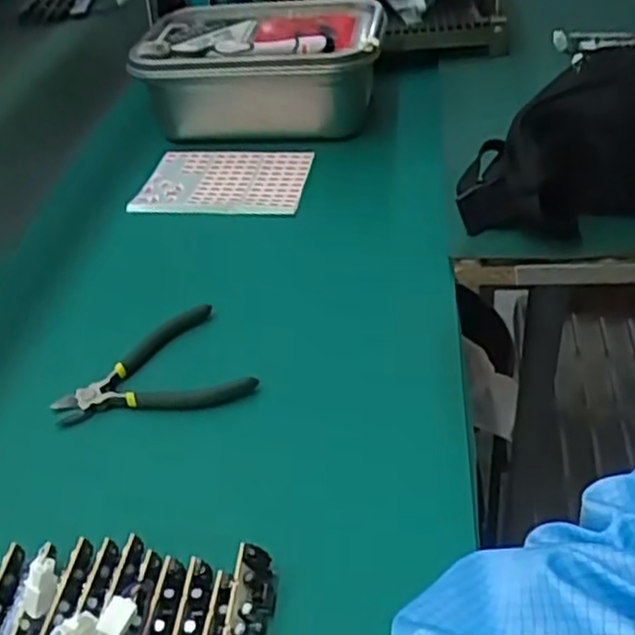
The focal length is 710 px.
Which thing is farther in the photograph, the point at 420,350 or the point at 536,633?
the point at 420,350

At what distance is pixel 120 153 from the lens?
0.756 meters

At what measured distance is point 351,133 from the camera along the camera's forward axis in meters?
0.719

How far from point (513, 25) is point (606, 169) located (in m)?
0.378

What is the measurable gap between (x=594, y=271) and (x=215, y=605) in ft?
1.134

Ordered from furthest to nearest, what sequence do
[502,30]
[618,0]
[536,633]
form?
[618,0], [502,30], [536,633]

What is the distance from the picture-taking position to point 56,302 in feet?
2.307

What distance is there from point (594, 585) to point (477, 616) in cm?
5.0

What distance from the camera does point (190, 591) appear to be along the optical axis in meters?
0.328

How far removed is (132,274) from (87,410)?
23.1 centimetres

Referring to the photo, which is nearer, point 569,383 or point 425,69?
point 425,69

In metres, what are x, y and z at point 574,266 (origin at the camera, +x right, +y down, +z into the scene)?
(0.182, -0.036, 0.505)

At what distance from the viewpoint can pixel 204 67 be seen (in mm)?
647

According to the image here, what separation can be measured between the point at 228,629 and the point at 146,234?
0.390 metres

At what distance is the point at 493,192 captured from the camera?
20.98 inches

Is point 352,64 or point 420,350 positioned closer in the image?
point 352,64

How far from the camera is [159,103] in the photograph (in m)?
0.695

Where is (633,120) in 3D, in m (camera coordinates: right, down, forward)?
(0.215, -0.134, 0.487)

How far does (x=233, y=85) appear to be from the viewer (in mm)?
655

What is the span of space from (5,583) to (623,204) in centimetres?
47.2

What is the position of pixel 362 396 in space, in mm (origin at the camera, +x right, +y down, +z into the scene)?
(48, 84, 760)

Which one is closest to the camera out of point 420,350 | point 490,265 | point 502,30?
point 490,265

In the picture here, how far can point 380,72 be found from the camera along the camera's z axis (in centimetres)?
73.4
